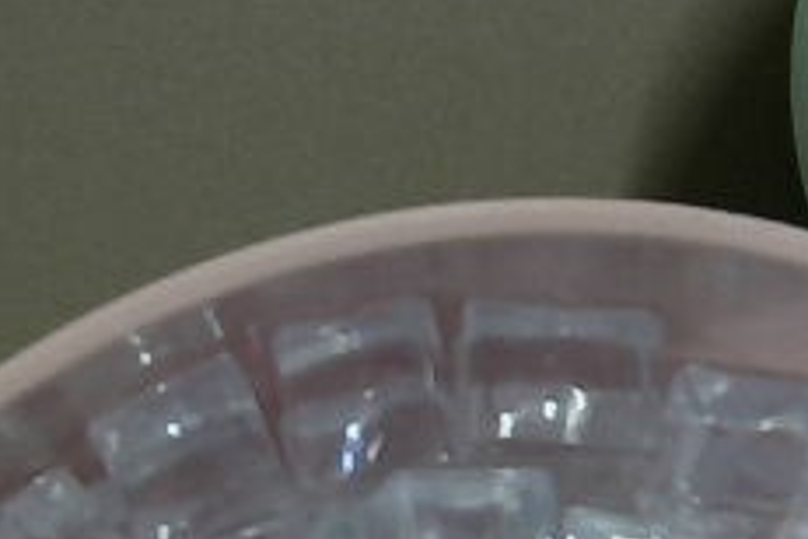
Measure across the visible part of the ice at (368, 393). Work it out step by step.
Actual size ≈ 1.9 cm
Edge pixels: (278, 405), (438, 385)
Apparent size = √((438 - 278)² + (405 - 385)²) = 161 px
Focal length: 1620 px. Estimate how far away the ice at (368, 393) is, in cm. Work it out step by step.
Depth = focal length × actual size / apparent size = 1620 × 1.9 / 161 = 19.1 cm
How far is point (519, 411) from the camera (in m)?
0.196
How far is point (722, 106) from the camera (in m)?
0.261
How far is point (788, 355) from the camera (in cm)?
18.5
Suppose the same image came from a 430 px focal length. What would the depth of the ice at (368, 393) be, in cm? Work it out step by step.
Depth = focal length × actual size / apparent size = 430 × 1.9 / 161 = 5.1 cm
